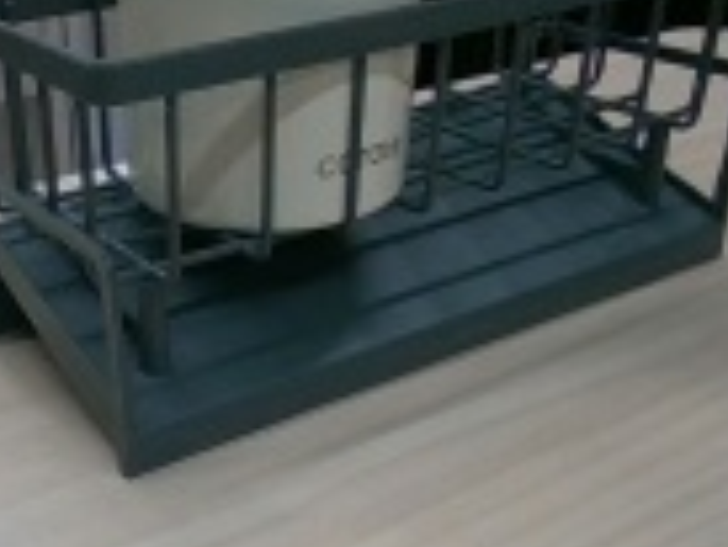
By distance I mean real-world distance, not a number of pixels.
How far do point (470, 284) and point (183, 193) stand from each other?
0.10 meters

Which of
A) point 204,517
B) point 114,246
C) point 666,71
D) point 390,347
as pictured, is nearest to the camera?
point 204,517

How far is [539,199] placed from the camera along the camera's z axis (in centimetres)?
39.7

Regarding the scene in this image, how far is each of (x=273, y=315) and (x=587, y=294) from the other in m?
0.11

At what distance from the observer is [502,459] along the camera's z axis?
0.30 m

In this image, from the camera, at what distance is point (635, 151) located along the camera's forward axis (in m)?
0.42

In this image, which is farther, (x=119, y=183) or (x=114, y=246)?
(x=119, y=183)

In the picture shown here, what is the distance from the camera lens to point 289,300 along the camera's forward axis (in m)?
0.33

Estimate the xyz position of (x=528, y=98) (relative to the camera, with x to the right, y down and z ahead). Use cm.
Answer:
(5.5, -6.0, 43.6)

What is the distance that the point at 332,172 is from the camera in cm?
30.0

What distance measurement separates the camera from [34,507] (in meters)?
0.27

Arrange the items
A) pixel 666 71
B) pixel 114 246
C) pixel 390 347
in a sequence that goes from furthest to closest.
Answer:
pixel 666 71 → pixel 390 347 → pixel 114 246

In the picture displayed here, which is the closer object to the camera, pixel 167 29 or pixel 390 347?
pixel 167 29

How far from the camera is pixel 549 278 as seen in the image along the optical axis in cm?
36.7

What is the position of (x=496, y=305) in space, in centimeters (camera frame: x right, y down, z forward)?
(3.7, 1.0, 35.2)

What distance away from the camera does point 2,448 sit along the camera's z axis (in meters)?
0.29

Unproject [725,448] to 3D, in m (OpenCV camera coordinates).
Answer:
(0.089, 0.045, 0.311)

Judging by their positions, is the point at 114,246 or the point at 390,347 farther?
the point at 390,347

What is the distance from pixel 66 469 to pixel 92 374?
0.084 feet

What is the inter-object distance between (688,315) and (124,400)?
0.605 feet

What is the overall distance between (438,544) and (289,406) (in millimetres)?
62

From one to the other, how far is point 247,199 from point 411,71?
5.4 cm

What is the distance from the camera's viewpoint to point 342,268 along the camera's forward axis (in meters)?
0.34
